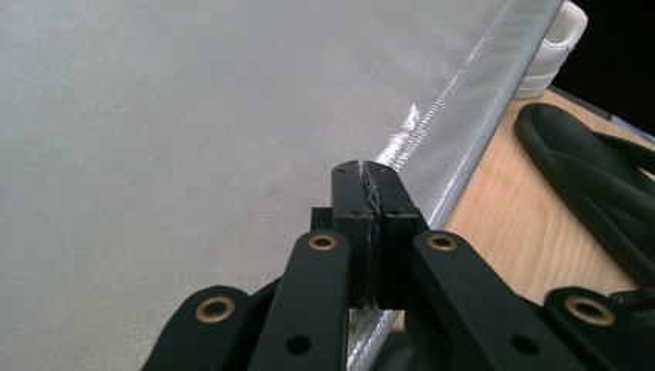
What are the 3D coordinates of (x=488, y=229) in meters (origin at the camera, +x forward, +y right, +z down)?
(0.341, 0.164, 0.045)

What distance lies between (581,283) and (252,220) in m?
0.355

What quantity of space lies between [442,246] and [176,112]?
4.22 inches

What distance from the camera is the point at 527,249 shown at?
1.100 feet

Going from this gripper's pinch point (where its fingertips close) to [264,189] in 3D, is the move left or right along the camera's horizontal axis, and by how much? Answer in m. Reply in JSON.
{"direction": "left", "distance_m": 0.032}

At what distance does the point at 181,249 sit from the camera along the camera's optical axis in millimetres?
103

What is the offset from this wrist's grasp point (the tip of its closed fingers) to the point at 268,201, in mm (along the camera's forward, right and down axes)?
(3, -30, 4)

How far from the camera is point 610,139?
38.3cm

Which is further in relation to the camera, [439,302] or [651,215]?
[651,215]

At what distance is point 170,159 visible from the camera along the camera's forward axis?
4.64 inches

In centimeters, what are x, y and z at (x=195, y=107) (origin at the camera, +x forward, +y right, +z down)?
(13.0, -5.1, -3.0)

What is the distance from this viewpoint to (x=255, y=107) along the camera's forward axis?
13.4cm

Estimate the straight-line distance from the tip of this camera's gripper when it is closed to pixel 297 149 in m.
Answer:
0.031

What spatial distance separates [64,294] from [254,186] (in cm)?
6.2

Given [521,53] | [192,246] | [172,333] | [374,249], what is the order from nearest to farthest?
[172,333] < [374,249] < [192,246] < [521,53]

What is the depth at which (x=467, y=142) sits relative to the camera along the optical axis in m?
0.128

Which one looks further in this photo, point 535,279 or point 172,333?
point 535,279

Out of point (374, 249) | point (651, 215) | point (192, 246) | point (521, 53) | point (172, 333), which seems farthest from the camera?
point (651, 215)

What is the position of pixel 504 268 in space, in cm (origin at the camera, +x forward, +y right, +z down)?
(32.1, 17.0, 7.9)

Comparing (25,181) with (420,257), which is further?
(25,181)

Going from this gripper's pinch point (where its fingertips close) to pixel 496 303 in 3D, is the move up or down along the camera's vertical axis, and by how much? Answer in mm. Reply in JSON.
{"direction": "down", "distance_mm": 18}

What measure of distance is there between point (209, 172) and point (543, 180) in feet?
1.292

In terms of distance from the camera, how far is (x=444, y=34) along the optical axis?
172 mm

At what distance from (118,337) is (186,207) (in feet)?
0.133

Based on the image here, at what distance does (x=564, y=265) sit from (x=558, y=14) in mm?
287

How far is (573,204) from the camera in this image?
1.173ft

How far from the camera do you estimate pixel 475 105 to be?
0.141 m
